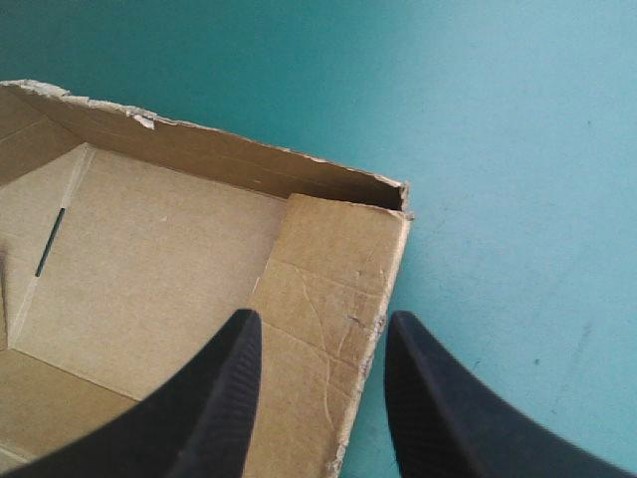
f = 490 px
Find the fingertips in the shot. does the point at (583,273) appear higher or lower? higher
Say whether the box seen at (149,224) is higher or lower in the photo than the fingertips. higher
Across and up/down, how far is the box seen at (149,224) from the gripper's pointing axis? left 13.2cm / down 6.8cm
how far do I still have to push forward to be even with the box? around 25.2cm
